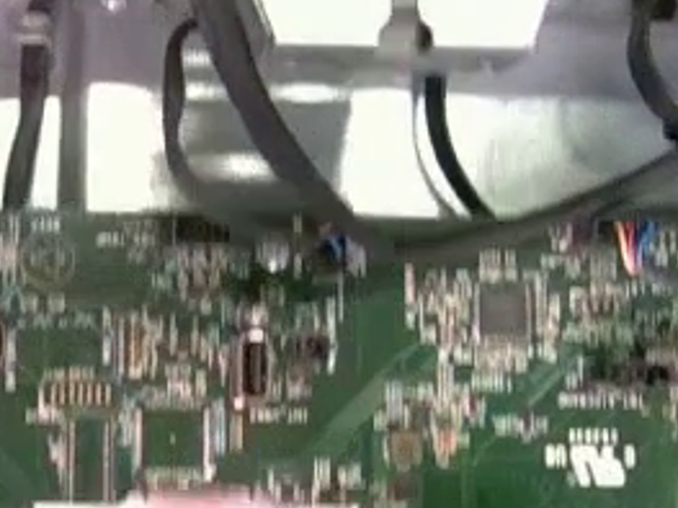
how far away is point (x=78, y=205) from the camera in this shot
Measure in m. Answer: 0.238 metres
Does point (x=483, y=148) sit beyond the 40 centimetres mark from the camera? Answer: No
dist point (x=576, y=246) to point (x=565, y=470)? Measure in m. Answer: 0.051 metres
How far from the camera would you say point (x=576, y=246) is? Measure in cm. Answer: 24.7 centimetres
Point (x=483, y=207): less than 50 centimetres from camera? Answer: Yes
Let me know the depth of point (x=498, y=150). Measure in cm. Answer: 26.0 centimetres
